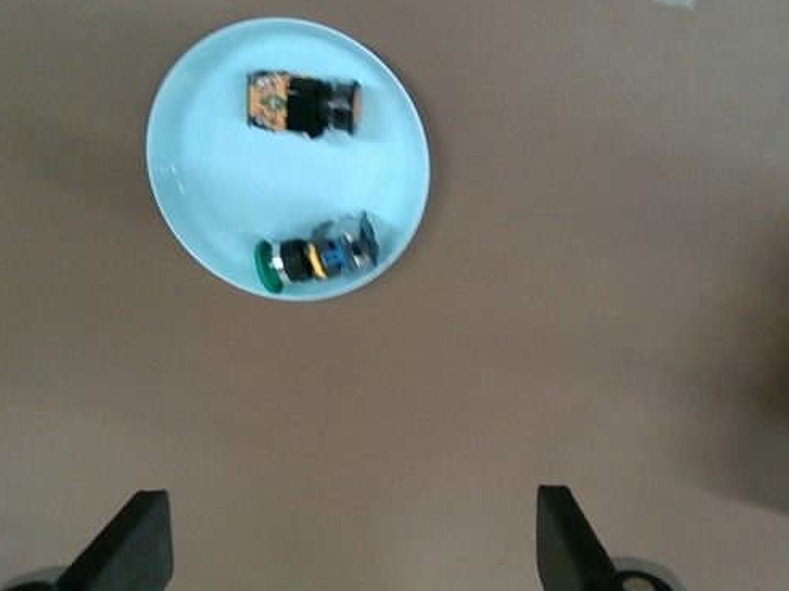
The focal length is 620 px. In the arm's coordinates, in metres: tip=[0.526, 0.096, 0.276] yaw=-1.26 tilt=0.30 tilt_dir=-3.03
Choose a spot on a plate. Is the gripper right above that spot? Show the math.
Plate: pixel (234, 184)
Going straight down, the gripper lands at: (404, 206)
Gap right in the image ≈ -0.117 m
Gap up in the image ≈ 0.014 m
Image right, in the arm's axes = (cos(yaw), sin(yaw)) = (cos(-1.26), sin(-1.26)) = (0.306, -0.952)
Image up, in the arm's axes = (-sin(yaw), cos(yaw)) = (0.952, 0.306)
Move = gap right × image right + gap up × image up = -0.117 × (0.306, -0.952) + 0.014 × (0.952, 0.306) = (-0.022, 0.116) m
New position = tip + move = (0.526, 0.096) + (-0.022, 0.116) = (0.504, 0.212) m
Distance to move = √((-0.022)² + 0.116²) = 0.118 m
Lined up (within 0.02 m)? 0.118 ≥ 0.02, so no
